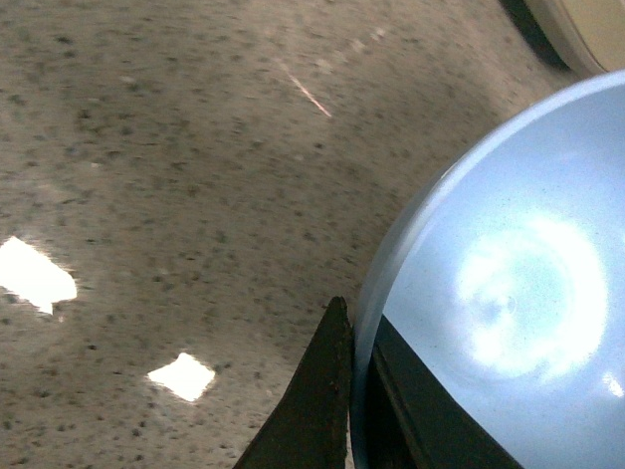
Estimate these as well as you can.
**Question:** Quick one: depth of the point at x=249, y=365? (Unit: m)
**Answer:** ~0.132 meters

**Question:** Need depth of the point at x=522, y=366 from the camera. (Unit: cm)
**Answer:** ~13.6 centimeters

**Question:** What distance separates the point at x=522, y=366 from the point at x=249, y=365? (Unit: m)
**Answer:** ~0.094 meters

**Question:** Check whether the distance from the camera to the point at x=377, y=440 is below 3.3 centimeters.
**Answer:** nope

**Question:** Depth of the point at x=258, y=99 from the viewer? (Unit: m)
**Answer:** ~0.130 meters

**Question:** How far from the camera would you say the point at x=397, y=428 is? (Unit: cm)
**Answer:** ~6.3 centimeters

